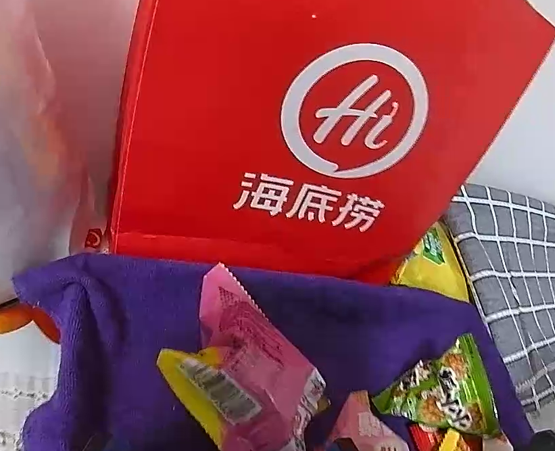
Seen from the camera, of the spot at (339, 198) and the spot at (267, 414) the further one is the spot at (339, 198).
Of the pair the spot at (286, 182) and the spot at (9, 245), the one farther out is the spot at (286, 182).
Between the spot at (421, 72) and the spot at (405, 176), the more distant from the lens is the spot at (405, 176).
